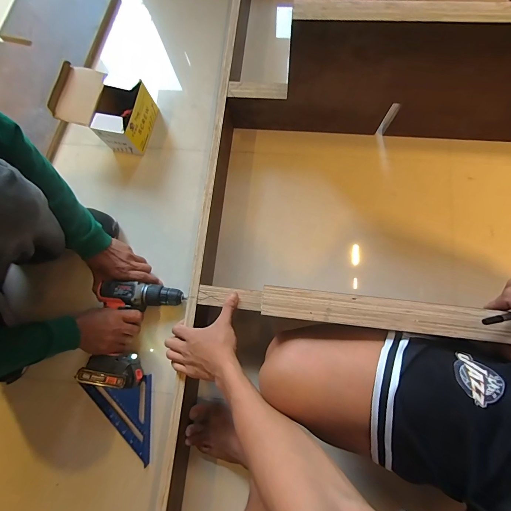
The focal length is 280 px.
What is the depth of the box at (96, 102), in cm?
70.8
